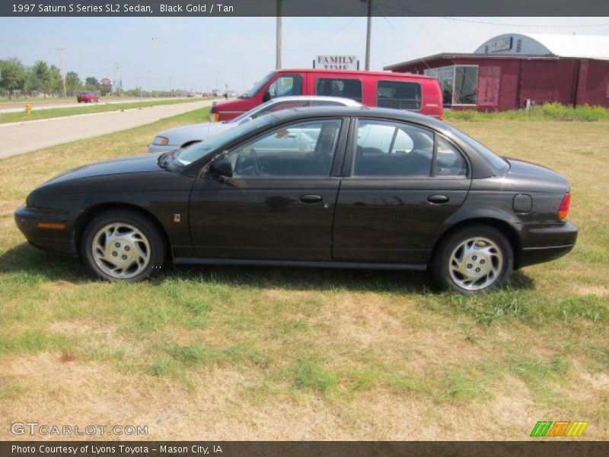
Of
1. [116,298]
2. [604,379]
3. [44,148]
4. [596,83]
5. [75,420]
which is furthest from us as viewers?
[596,83]

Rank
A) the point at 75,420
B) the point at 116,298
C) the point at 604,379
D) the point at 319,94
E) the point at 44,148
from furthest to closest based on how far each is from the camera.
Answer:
the point at 44,148 → the point at 319,94 → the point at 116,298 → the point at 604,379 → the point at 75,420

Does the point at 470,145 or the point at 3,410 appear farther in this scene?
the point at 470,145

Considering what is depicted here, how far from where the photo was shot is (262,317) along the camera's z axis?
12.9ft

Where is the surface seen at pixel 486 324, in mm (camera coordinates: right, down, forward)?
(1376, 730, 3959)

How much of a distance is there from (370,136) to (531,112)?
28.7 meters

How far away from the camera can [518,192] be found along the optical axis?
172 inches

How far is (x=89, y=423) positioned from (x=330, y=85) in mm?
9674

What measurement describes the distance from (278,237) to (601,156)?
12619mm

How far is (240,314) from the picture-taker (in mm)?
3961

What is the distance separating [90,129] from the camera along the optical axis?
906 inches

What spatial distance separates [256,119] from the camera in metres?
4.95

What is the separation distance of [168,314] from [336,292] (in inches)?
55.6

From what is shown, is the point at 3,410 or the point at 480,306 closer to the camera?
the point at 3,410

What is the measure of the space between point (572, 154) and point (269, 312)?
42.0 feet

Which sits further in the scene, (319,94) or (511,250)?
(319,94)

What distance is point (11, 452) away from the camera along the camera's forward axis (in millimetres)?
2506

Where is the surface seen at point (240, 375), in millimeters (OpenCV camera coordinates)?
(-388, 895, 3189)

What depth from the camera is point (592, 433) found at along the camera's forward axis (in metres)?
2.81

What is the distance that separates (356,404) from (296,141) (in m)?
2.34

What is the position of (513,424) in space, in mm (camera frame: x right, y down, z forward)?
(1143, 1072, 2857)

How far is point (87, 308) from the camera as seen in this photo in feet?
12.9

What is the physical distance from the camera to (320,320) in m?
3.96
